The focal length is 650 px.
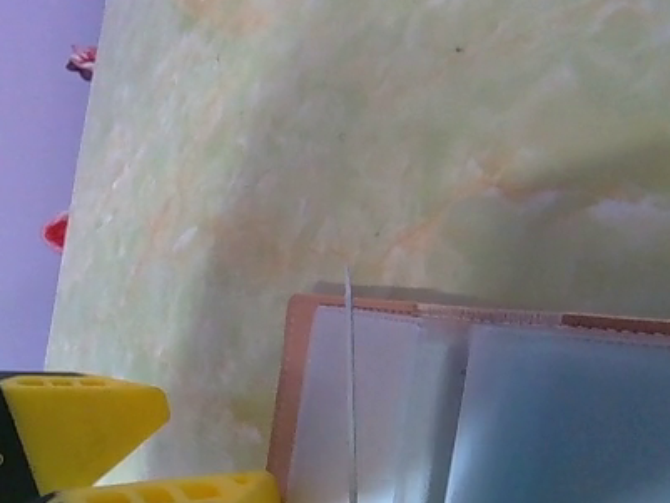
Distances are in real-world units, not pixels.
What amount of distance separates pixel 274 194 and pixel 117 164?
25.1 cm

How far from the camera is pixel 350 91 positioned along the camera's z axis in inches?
8.57

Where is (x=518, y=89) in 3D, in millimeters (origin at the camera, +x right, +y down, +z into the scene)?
(43, -38, 154)

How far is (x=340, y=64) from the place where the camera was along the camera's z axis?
22.8 centimetres

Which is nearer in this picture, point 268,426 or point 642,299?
point 642,299

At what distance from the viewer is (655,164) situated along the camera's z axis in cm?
12.1

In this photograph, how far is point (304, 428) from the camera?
18.8 centimetres

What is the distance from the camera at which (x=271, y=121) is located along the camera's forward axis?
26.4 centimetres

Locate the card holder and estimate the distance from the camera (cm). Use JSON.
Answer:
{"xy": [588, 457], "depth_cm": 11.2}

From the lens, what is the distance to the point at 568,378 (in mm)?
118

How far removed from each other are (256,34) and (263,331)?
0.453 ft

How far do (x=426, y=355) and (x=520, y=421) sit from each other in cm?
3.1

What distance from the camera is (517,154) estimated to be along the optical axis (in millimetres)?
151

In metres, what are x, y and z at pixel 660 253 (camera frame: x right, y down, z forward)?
(0.059, 0.000, 0.116)

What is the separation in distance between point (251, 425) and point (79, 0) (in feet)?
1.954

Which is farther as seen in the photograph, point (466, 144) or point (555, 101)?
point (466, 144)

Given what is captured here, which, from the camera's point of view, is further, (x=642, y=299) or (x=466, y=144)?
(x=466, y=144)

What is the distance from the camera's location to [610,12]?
13.7 centimetres
